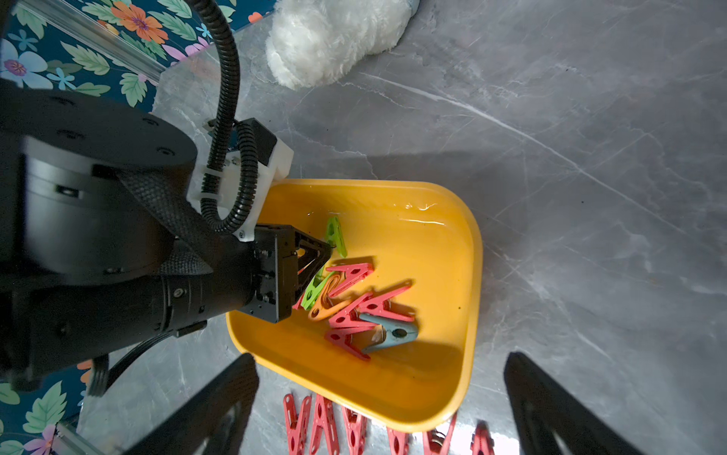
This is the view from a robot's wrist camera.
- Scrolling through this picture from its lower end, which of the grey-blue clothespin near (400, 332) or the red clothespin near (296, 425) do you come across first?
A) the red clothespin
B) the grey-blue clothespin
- A
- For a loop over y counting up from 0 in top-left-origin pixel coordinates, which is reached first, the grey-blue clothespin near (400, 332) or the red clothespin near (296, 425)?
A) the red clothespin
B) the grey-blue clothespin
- B
